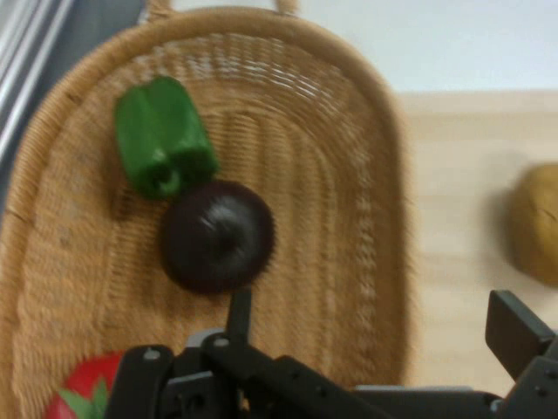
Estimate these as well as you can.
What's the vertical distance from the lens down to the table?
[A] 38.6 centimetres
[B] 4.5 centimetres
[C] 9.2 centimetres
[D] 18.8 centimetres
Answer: A
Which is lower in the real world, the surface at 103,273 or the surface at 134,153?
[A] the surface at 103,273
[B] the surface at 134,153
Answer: A
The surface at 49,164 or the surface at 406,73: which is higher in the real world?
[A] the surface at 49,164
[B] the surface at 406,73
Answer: A
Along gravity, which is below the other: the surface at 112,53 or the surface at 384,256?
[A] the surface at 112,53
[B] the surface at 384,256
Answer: B
